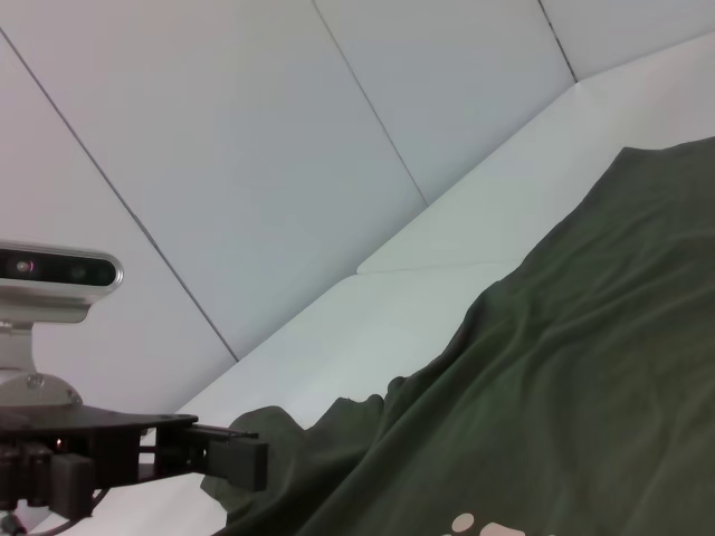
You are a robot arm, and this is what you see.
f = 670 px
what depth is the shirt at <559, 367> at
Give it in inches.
18.0 inches or so.
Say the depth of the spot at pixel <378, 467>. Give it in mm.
Roughly 460 millimeters.
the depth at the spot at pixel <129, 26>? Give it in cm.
85.2 centimeters, roughly.
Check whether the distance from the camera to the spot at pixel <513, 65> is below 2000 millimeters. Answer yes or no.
Yes
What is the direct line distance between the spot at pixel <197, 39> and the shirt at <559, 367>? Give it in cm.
approx 67.1 centimeters
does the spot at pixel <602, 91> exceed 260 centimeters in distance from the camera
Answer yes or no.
No
